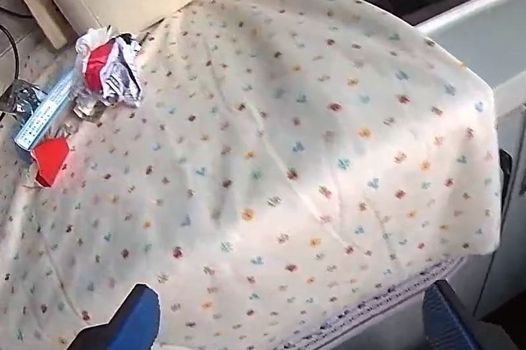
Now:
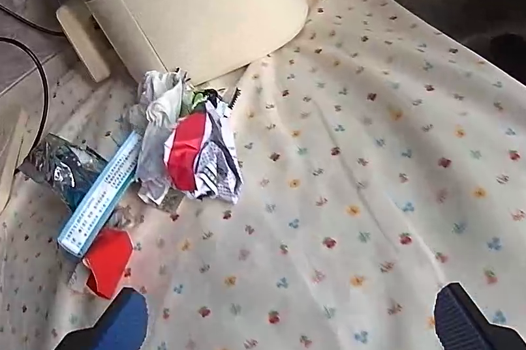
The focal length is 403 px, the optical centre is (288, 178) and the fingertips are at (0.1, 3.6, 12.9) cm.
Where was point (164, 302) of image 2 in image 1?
[84, 177]
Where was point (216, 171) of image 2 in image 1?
[121, 82]
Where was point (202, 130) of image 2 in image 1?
[109, 51]
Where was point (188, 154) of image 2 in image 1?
[98, 66]
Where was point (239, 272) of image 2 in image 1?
[132, 147]
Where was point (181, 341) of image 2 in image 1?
[90, 199]
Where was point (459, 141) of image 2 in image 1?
[291, 40]
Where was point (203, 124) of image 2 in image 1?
[111, 48]
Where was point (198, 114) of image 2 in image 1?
[109, 43]
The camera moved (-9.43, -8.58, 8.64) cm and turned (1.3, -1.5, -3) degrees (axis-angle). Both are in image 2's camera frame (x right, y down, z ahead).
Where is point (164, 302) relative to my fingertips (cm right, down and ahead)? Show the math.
Same point in image 1: (84, 177)
Lens distortion: too large to triangulate
Estimated depth ≈ 25.1 cm
Right of the camera ≈ -8.3 cm
Down from the camera ≈ 8.3 cm
From the fingertips = (right, down, depth) - fingertips = (-8.3, 8.3, 25.1) - (0.1, 3.6, 12.9) = (-8.4, 4.7, 12.2) cm
Would closing now pinch that exact spot? no
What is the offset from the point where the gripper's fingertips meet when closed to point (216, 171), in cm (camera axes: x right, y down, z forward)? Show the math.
Same point in image 1: (121, 82)
Lens distortion: too large to triangulate
Estimated depth ≈ 25.7 cm
Right of the camera = (x - centre x) · depth / focal length = (216 - 288) · 25.7 / 403 = -4.6 cm
Down from the camera = (y - centre y) · depth / focal length = (171 - 178) · 25.7 / 403 = -0.4 cm
From the fingertips = (right, down, depth) - fingertips = (-4.6, -0.4, 25.7) - (0.1, 3.6, 12.9) = (-4.7, -4.0, 12.8) cm
Would closing now pinch that exact spot? no
